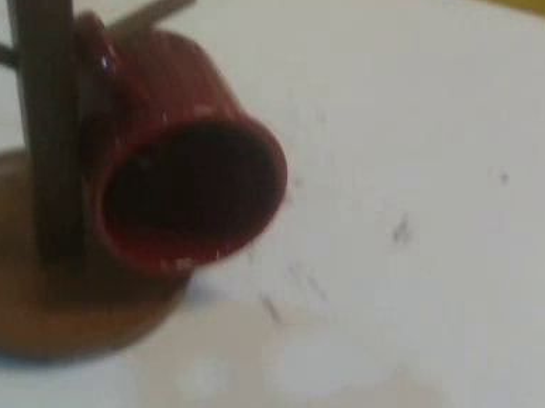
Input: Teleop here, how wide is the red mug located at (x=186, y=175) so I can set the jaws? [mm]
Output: 90 mm
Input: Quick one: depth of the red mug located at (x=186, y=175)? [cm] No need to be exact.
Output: 49 cm
